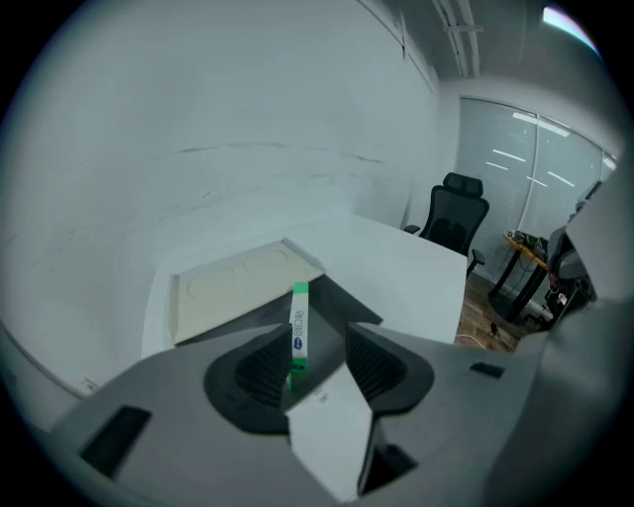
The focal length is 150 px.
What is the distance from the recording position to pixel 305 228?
562 millimetres

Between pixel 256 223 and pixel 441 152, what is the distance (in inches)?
96.90

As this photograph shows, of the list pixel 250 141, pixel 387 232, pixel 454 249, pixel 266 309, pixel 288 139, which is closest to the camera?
pixel 266 309

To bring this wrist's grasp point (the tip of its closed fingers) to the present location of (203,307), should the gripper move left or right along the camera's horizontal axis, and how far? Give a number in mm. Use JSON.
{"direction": "left", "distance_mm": 153}

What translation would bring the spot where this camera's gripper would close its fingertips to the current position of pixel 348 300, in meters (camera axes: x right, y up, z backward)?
(0.037, -0.020, -0.112)

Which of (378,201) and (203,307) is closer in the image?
(203,307)

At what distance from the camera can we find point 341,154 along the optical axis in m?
0.577

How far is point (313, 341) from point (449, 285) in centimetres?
35.2

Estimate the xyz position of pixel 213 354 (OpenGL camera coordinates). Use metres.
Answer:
(-0.055, -0.052, -0.059)

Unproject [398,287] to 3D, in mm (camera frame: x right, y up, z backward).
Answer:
(173, -75, -297)

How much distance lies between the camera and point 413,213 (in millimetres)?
1544

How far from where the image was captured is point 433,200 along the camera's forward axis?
3.593 feet

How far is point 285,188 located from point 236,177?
0.561ft

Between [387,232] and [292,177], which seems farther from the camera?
[387,232]

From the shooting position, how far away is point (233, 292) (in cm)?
18.2

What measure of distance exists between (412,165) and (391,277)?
1298mm

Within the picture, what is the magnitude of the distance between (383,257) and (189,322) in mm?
434

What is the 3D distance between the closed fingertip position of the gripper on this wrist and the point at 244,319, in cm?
13.7

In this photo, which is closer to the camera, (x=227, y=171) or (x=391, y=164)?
(x=227, y=171)

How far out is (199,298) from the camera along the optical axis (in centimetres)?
16.5

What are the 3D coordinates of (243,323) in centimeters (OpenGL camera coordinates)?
(-10.6, -9.9, -18.5)

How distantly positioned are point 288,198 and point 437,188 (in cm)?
132.3

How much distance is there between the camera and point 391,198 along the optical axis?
1.041 meters

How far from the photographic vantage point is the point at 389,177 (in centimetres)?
90.7

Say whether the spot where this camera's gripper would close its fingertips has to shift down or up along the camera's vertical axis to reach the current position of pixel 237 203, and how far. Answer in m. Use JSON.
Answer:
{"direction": "up", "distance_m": 0.204}

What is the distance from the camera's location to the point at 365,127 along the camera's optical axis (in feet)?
1.927

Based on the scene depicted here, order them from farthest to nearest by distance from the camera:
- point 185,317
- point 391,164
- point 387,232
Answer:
point 391,164 → point 387,232 → point 185,317
